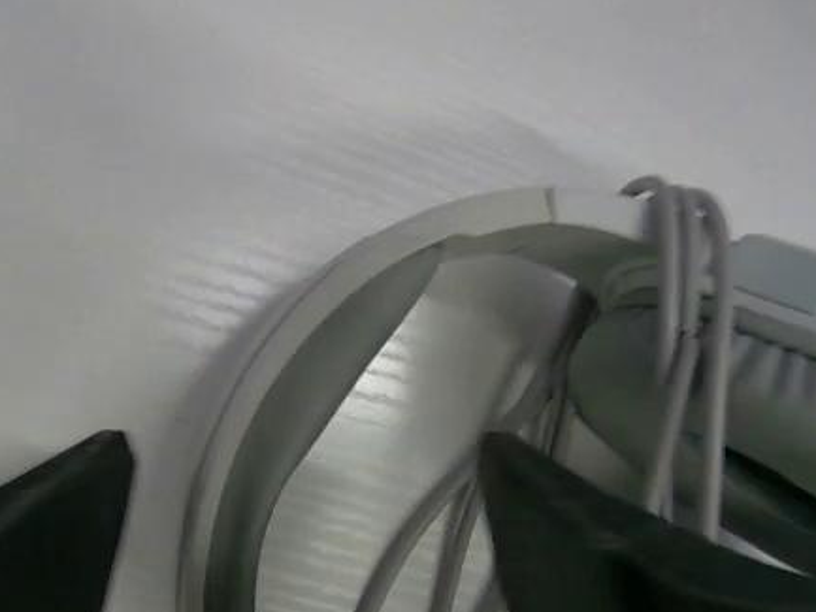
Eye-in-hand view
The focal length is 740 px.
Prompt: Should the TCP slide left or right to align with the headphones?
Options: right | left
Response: right

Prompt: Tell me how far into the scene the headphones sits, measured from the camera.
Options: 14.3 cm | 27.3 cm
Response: 14.3 cm

